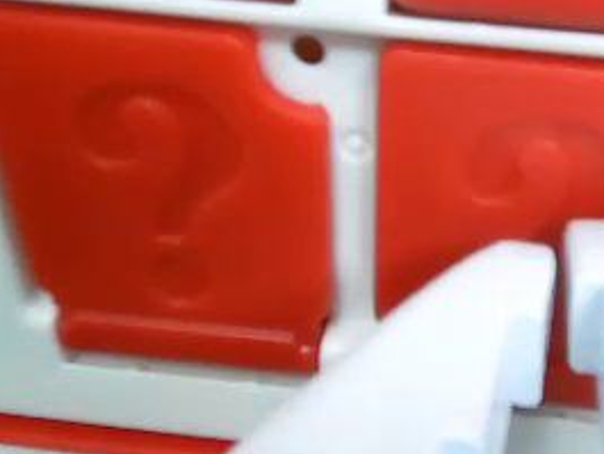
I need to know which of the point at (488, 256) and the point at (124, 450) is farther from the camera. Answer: The point at (124, 450)
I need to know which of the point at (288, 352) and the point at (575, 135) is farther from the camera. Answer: The point at (288, 352)
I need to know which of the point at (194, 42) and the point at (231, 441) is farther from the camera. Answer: The point at (231, 441)
